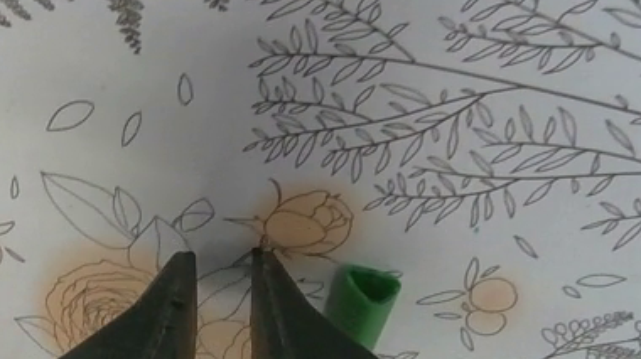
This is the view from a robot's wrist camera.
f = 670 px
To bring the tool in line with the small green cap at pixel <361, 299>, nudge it right.
